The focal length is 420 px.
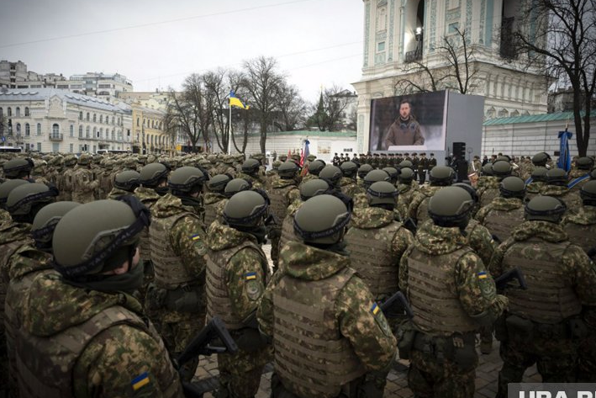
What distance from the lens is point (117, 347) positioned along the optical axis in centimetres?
189

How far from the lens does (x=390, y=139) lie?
102ft

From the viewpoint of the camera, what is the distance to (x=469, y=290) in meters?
3.47

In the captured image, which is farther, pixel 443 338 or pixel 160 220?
pixel 160 220

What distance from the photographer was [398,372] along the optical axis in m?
5.20

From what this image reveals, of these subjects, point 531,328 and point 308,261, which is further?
point 531,328

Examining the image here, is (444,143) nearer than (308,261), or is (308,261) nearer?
(308,261)

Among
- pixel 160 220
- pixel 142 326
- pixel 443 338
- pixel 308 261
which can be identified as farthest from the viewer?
pixel 160 220

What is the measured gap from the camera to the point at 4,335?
4337 mm

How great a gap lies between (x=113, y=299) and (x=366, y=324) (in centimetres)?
147

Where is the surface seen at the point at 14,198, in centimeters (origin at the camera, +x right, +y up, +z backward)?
(-275, 1, -414)

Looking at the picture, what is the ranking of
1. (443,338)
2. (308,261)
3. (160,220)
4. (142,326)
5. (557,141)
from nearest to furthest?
(142,326) → (308,261) → (443,338) → (160,220) → (557,141)

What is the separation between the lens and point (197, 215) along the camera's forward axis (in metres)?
4.92

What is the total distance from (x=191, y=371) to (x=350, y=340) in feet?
7.17

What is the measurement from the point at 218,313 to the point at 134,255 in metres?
1.73

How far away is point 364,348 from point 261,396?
249 cm

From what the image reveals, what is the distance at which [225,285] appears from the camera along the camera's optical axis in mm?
3637

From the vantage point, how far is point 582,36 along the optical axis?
1936 centimetres

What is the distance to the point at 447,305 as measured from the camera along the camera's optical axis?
3.66m

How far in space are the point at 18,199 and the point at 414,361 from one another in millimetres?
4049

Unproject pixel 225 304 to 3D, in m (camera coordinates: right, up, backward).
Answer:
(-0.62, -0.91, -3.67)

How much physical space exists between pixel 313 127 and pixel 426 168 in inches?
2056

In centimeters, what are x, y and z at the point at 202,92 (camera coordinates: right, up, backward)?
(-1290, 1426, -5733)
